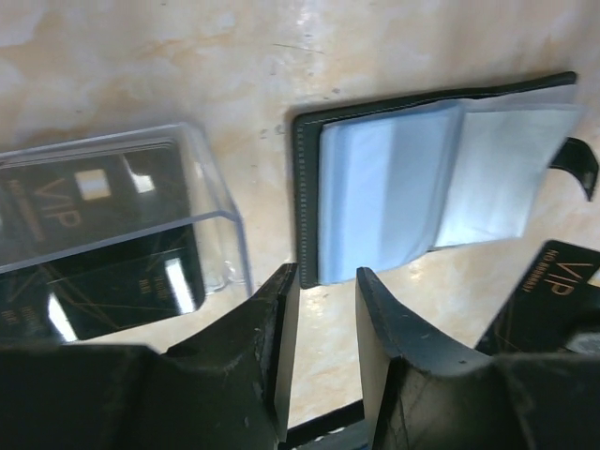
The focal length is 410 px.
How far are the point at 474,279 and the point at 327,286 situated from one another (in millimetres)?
130

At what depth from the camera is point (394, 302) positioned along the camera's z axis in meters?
0.104

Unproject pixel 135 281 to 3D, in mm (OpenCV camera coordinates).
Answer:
(-68, 24, 173)

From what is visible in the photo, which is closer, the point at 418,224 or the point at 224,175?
the point at 224,175

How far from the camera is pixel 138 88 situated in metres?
0.141

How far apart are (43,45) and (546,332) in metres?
0.209

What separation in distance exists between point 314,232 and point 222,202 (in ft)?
0.157

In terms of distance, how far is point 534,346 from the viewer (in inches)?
6.63

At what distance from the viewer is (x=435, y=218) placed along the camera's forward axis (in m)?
0.224

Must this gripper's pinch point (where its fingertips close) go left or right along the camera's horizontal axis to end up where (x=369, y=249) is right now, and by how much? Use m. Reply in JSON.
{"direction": "right", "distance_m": 0.029}

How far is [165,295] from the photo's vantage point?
0.180m

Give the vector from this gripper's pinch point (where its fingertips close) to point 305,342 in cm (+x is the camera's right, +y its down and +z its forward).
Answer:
(-0.5, 5.8, 11.8)

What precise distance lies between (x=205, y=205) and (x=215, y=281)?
0.047 meters

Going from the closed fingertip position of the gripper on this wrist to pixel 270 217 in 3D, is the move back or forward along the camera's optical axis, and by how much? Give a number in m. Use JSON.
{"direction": "forward", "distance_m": 0.046}

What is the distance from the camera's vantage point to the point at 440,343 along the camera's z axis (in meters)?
0.077

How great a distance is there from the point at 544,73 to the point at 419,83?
0.254ft

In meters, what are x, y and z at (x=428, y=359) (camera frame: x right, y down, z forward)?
(0.022, 0.023, 0.067)

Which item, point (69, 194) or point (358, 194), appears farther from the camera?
point (358, 194)

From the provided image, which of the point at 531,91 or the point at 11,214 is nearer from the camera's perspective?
the point at 11,214

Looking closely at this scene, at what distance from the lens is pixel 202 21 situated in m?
0.135

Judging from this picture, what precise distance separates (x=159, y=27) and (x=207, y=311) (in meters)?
0.139

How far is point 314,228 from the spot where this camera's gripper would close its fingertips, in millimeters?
53

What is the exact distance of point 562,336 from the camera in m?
0.161

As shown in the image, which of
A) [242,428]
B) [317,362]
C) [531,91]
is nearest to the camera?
[242,428]

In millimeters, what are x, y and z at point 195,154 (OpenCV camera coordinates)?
(-41, -28, 162)

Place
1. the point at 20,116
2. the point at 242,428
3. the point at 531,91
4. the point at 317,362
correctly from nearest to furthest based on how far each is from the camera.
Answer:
the point at 242,428, the point at 20,116, the point at 531,91, the point at 317,362

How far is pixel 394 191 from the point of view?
0.651 ft
